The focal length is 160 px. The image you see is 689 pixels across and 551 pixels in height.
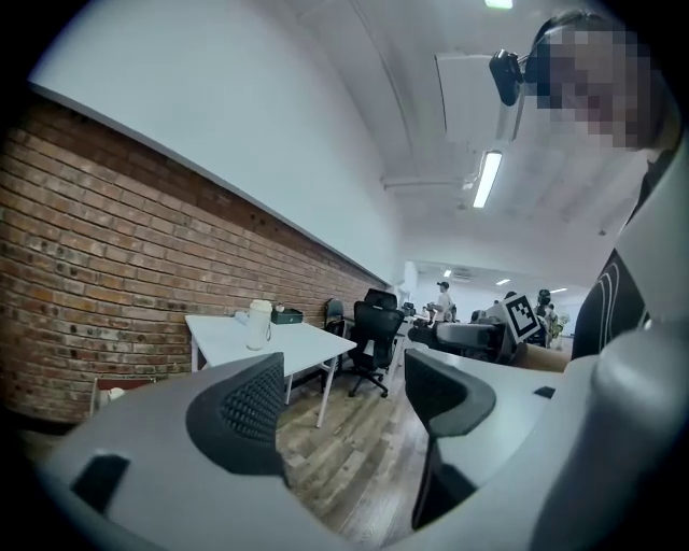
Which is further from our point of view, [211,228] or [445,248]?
[445,248]

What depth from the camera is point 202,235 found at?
2.119 feet

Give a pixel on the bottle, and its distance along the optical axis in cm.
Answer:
[259,324], 56.6 cm

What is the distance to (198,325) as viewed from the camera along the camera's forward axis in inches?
22.23

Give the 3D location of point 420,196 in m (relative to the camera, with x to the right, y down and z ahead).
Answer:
(1.395, -1.464, 2.711)

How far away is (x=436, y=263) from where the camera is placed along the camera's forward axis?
328.4 centimetres

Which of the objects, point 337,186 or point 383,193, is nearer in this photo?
point 337,186

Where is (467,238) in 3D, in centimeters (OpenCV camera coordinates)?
(259.0, -77.2, 294.0)

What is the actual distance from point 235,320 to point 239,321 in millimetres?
37

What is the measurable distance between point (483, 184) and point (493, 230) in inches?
63.19

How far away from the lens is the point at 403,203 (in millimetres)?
3104

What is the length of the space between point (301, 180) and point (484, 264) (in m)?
3.66

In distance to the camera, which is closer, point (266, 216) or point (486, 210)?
point (266, 216)

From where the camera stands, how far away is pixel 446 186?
1914 millimetres

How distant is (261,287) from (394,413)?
1607mm

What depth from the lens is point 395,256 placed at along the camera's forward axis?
3362 millimetres

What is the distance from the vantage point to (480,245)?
110.33 inches

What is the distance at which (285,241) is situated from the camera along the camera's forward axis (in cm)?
112.1
